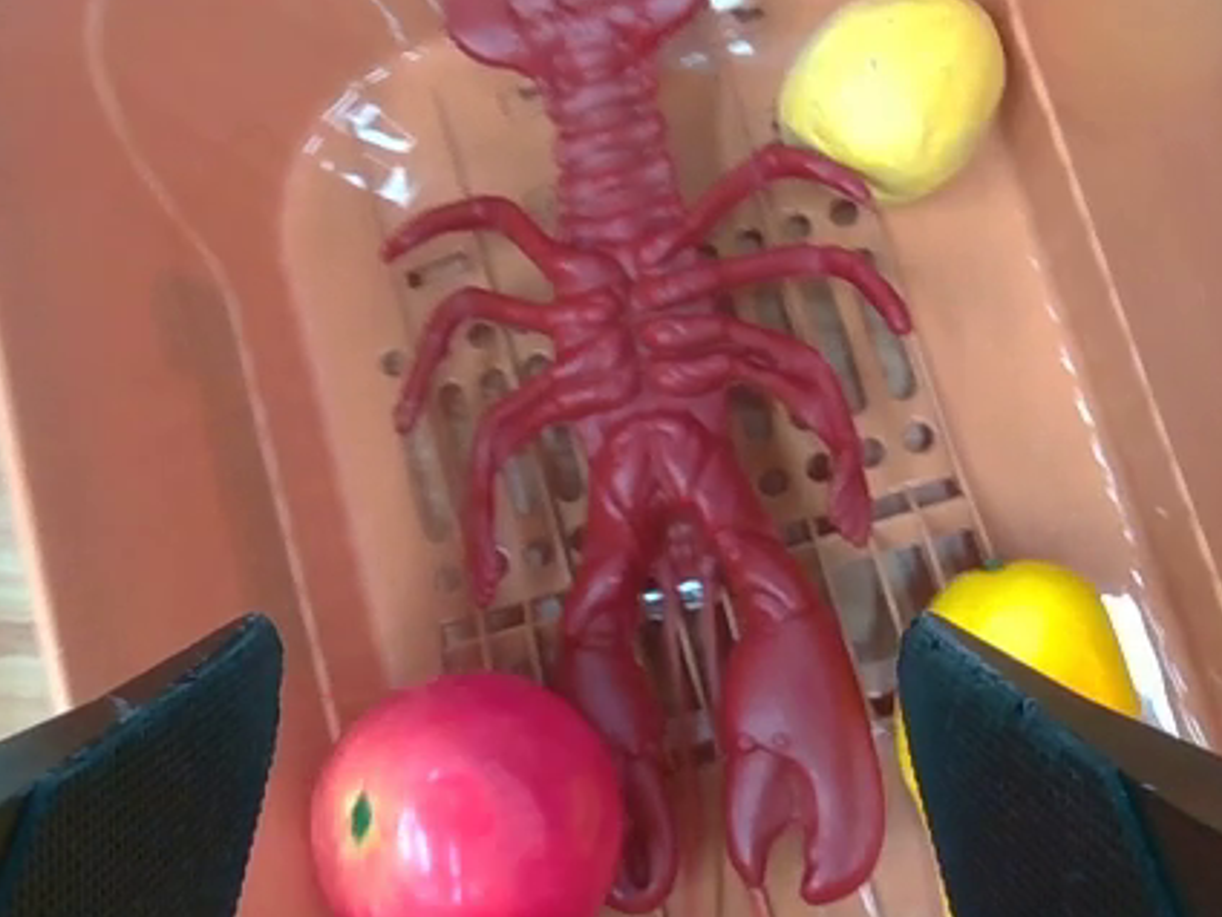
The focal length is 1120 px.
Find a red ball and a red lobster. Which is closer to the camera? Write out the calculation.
Red ball: at (468, 808), depth ≈ 27.2 cm
Red lobster: at (574, 15), depth ≈ 32.4 cm
Compare the depths: 27.2 < 32.4
Closer to the camera: red ball
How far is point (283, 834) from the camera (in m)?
0.29
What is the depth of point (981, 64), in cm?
30.4
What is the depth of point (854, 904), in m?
0.33
